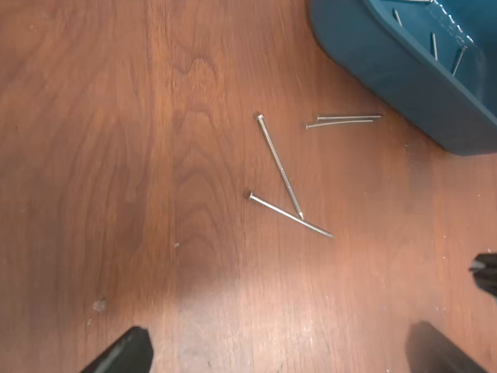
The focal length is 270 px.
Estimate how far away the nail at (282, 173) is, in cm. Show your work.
Physical span ≈ 7.4 cm
Edge pixels: (258, 114), (300, 216)
Span in pixels = √((300 − 258)² + (216 − 114)²) = 110 px
Distance = focal length × physical span ÷ span in pixels = 270 × 7.4 ÷ 110 = 18.2 cm
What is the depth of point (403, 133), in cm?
25.3
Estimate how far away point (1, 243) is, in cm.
12.5
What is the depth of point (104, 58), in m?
0.15
